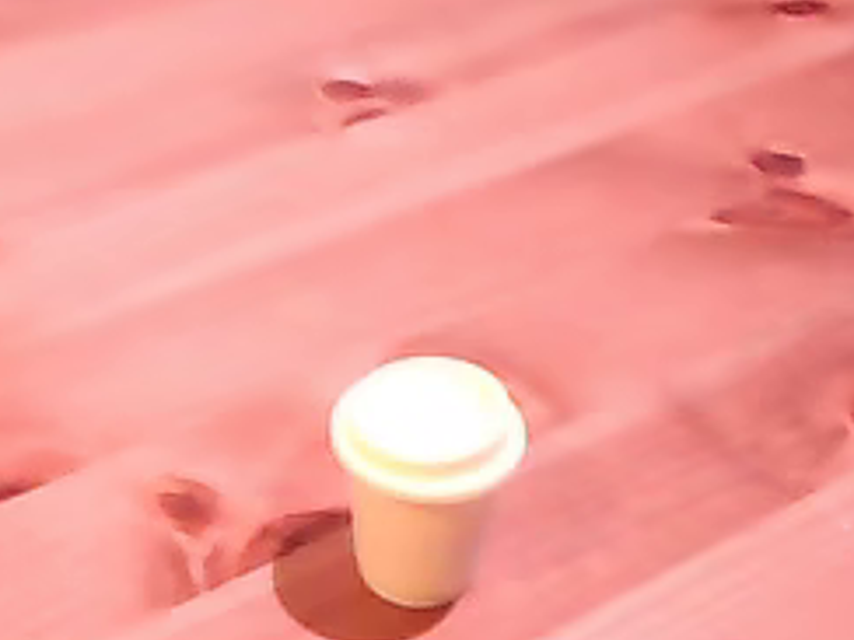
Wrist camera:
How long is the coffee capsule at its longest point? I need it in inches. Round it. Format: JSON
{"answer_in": 2}

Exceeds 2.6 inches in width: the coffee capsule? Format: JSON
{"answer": false}

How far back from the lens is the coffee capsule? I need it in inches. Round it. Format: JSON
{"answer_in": 11}

